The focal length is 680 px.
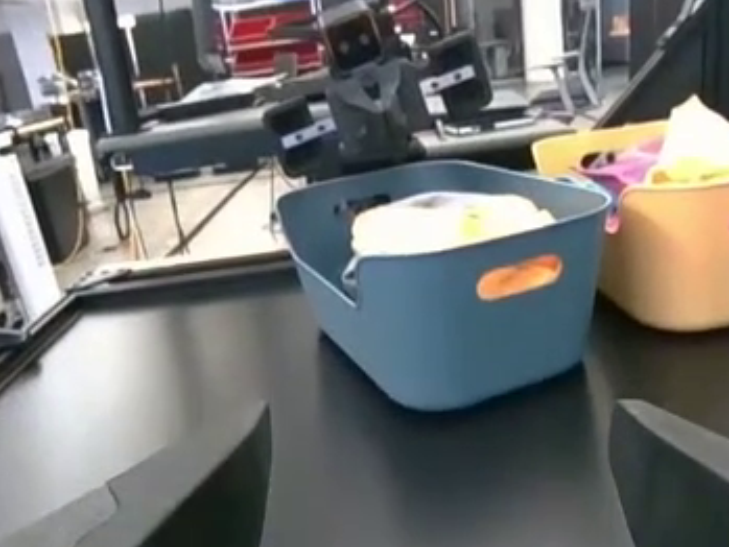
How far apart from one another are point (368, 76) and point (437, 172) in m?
0.13

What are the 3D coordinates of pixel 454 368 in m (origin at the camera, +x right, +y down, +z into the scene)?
(0.057, 0.060, 0.425)

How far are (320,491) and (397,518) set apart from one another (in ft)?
0.18

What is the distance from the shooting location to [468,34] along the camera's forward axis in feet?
1.83

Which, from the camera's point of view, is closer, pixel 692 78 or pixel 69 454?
pixel 69 454

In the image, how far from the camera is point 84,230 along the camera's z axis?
4586 millimetres

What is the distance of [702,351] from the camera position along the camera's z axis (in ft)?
1.56

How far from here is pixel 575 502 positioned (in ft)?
1.13

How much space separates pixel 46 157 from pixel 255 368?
4.24 meters

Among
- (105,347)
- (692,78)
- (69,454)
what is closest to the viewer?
(69,454)

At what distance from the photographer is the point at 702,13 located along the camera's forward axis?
0.69 metres

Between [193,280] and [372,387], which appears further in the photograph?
[193,280]

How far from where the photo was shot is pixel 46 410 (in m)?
0.54

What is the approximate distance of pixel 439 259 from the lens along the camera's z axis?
1.283ft

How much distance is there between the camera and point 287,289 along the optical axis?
73.1 centimetres

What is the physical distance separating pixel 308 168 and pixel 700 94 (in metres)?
0.44

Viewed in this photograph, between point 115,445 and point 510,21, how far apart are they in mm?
4239

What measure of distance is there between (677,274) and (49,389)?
1.681 feet

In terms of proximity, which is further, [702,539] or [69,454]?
[69,454]

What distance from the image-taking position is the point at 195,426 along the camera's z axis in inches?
18.79

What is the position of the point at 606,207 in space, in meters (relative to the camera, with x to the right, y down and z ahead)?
(0.155, -0.042, 0.431)

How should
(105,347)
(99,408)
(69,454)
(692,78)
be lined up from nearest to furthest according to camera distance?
(69,454) < (99,408) < (105,347) < (692,78)

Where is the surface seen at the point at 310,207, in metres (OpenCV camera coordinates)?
(-0.050, -0.060, 0.628)
